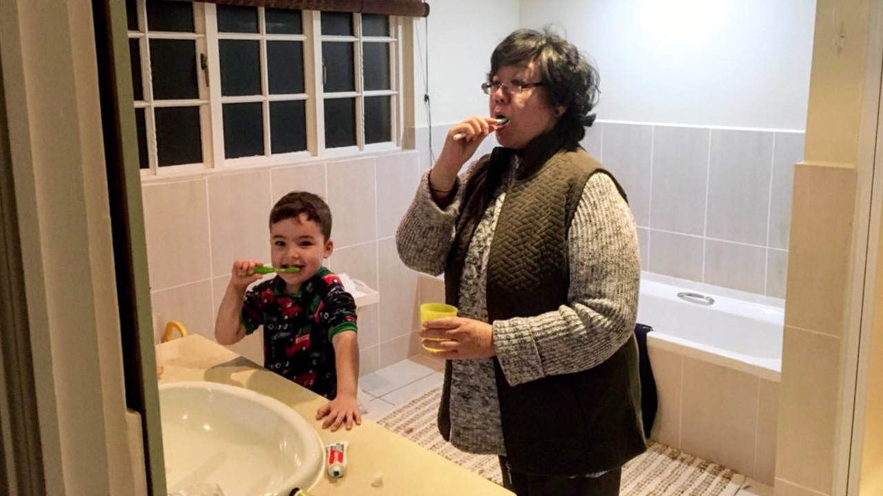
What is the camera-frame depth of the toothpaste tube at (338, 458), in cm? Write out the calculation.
Opposite edges: (336, 442), (336, 479)
Physical size across the view ~ 5.5 cm
Size in pixels = 479 - 442 = 37 px
Focal length ~ 790 px
Depth = focal length * physical size / size in pixels = 790 * 5.5 / 37 = 117.4 cm
